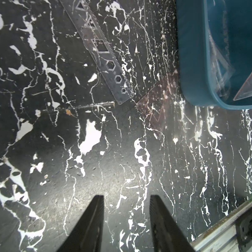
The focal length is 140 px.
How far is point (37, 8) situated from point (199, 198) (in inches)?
14.67

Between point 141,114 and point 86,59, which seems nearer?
point 86,59

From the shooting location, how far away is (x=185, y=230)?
25.8cm

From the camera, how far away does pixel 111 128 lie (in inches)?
7.83

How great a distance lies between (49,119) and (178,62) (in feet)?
0.737

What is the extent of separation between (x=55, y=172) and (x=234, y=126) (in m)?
0.369

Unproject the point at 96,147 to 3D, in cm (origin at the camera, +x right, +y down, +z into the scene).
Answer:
(-4.0, 2.7, 19.1)

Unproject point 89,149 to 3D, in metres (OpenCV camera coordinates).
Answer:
(-0.048, 0.029, 0.187)

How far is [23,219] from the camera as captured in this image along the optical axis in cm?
15.9

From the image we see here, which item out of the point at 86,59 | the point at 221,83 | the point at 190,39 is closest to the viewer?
the point at 86,59

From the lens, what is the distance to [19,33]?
0.508ft

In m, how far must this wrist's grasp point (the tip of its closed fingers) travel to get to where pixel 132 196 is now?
0.128

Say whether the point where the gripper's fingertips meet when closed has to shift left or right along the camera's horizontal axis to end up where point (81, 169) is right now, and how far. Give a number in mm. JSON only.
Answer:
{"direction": "left", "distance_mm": 59}

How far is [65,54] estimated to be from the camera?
17.4cm

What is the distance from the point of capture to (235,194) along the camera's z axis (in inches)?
12.61

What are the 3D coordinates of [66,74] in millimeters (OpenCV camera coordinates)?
(-74, -60, 175)

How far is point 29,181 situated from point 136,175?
5.40 inches

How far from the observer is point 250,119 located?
0.346 metres

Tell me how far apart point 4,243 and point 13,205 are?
3.7cm

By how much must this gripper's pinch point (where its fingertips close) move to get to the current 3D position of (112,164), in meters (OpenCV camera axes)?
(-0.020, 0.002, 0.104)

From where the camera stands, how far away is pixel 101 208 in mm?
88

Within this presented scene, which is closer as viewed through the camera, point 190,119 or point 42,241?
point 42,241

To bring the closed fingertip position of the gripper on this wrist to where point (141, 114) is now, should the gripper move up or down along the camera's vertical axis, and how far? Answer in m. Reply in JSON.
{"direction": "up", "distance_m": 0.066}

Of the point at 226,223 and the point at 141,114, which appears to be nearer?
the point at 141,114

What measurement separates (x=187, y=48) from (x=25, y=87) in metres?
0.229

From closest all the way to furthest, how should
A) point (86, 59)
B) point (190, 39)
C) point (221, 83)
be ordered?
point (86, 59), point (190, 39), point (221, 83)

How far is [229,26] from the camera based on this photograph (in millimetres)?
290
